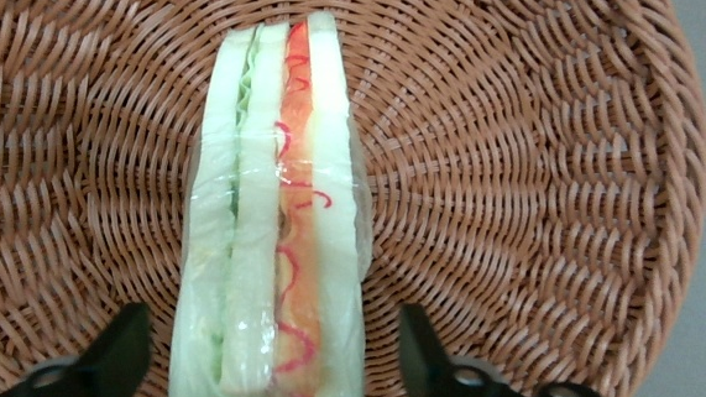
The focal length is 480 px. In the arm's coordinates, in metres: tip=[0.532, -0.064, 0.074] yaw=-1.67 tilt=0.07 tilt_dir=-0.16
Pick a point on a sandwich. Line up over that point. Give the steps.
Sandwich: at (273, 256)
Going straight down, the gripper lands at: (278, 317)
Error right in the image ≈ 0.001 m
Error up in the image ≈ 0.030 m
Image right, in the arm's axes = (cos(yaw), sin(yaw)) = (cos(-1.67), sin(-1.67)) = (-0.099, -0.995)
Image up, in the arm's axes = (-sin(yaw), cos(yaw)) = (0.995, -0.099)
Move = error right × image right + error up × image up = 0.001 × (-0.099, -0.995) + 0.030 × (0.995, -0.099) = (0.030, -0.004) m
Target = tip + move = (0.532, -0.064) + (0.030, -0.004) = (0.562, -0.068) m
Distance to move = √(0.030² + (-0.004)²) = 0.030 m
Already lined up (within 0.02 m)? 0.030 ≥ 0.02, so no
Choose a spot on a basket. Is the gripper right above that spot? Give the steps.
Basket: at (533, 108)
Going straight down, the gripper lands at: (278, 317)
Error right in the image ≈ 0.114 m
Error up in the image ≈ 0.071 m
Image right, in the arm's axes = (cos(yaw), sin(yaw)) = (cos(-1.67), sin(-1.67)) = (-0.099, -0.995)
Image up, in the arm's axes = (-sin(yaw), cos(yaw)) = (0.995, -0.099)
Move = error right × image right + error up × image up = 0.114 × (-0.099, -0.995) + 0.071 × (0.995, -0.099) = (0.059, -0.120) m
Target = tip + move = (0.532, -0.064) + (0.059, -0.120) = (0.591, -0.184) m
Distance to move = √(0.059² + (-0.120)²) = 0.134 m
Lined up (within 0.02 m)? 0.134 ≥ 0.02, so no
